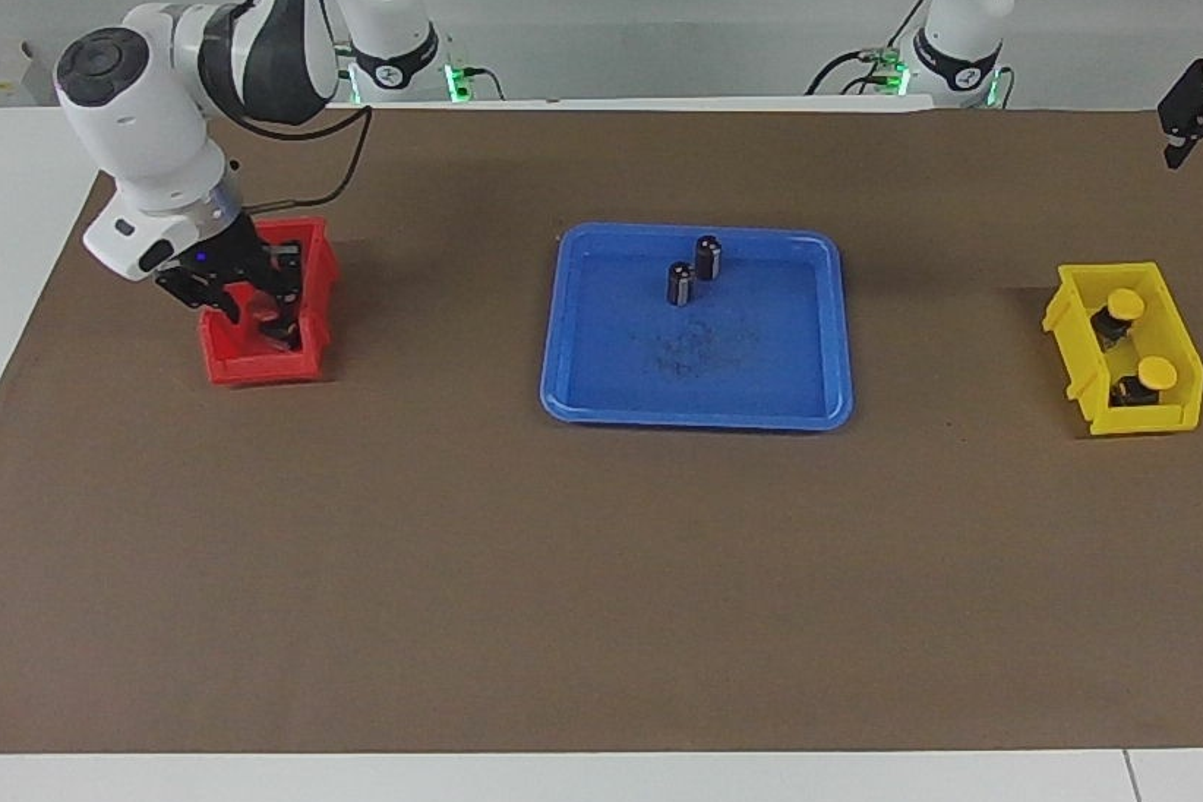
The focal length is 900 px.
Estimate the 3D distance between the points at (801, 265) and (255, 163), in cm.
71.9
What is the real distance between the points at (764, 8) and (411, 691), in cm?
147.5
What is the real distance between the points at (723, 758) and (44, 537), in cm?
68.9
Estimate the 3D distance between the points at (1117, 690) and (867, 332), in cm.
42.5
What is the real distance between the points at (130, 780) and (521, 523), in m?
0.38
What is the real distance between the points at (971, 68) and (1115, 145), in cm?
22.6
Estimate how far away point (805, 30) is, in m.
1.93
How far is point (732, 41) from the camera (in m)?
1.94
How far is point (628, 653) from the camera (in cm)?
83.0
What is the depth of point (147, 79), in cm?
67.9
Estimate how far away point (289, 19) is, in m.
0.75
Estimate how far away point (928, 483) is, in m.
0.94
